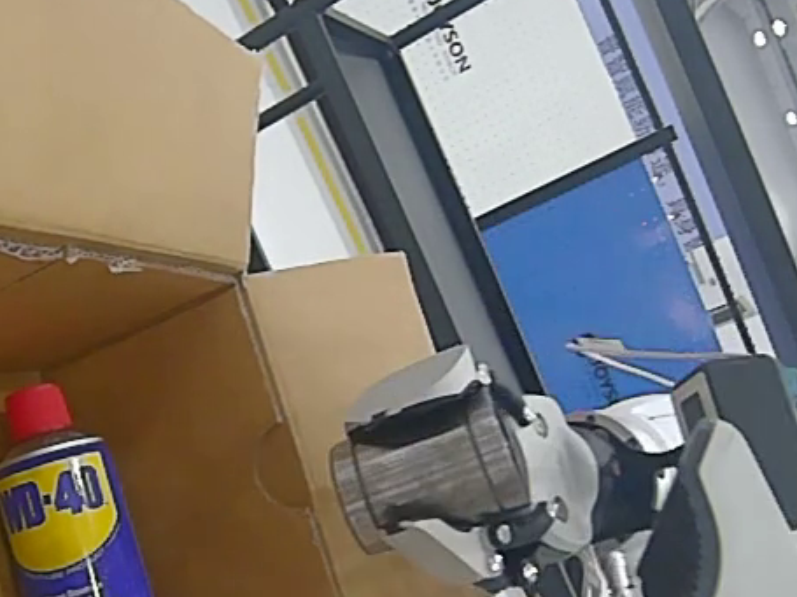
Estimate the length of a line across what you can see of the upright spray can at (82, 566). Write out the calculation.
Actual size: about 6.6 cm
Edges: (18, 585), (141, 550)
Apparent size = sqrt((141 - 18)^2 + (585 - 550)^2) = 128 px
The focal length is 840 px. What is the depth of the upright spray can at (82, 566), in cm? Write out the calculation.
Distance from the camera = focal length * actual size / apparent size = 840 * 6.6 / 128 = 43.3 cm
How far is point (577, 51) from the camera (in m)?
2.653
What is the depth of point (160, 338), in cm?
48.8
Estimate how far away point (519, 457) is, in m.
0.325
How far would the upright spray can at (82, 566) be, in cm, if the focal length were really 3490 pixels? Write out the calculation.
Distance from the camera = focal length * actual size / apparent size = 3490 * 6.6 / 128 = 180.0 cm
